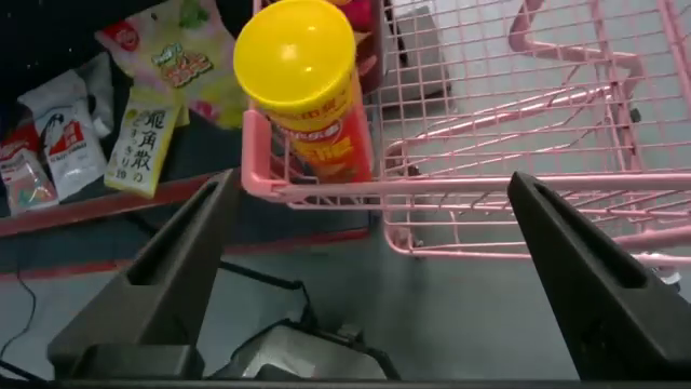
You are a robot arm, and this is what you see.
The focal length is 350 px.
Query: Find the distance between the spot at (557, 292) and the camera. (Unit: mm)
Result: roughly 93mm
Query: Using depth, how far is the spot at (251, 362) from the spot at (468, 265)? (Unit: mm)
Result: roughly 569mm
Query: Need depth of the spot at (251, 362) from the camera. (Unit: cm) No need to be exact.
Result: roughly 80cm
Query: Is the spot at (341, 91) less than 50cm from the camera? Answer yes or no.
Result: yes
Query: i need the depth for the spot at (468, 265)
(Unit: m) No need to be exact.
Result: roughly 0.89m
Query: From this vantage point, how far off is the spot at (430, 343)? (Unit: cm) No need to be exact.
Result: roughly 89cm
